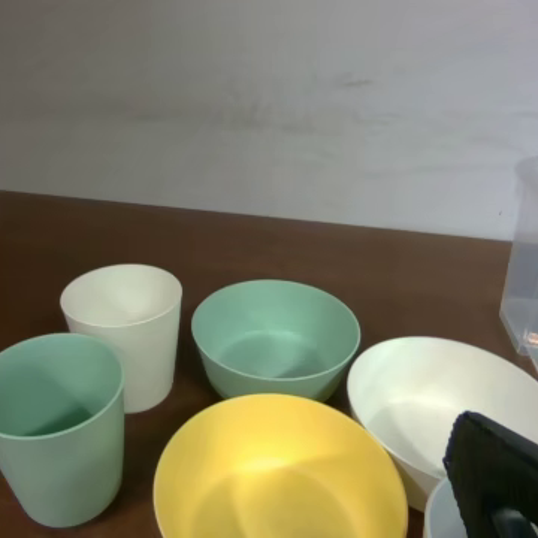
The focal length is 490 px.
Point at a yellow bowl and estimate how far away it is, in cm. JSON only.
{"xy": [275, 471], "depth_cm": 28.7}
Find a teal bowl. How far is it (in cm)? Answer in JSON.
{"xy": [275, 329], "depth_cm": 40.9}
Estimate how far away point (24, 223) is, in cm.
62.8
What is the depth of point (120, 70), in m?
0.605
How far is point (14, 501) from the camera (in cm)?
27.6
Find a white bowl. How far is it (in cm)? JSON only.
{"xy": [422, 378], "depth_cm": 34.1}
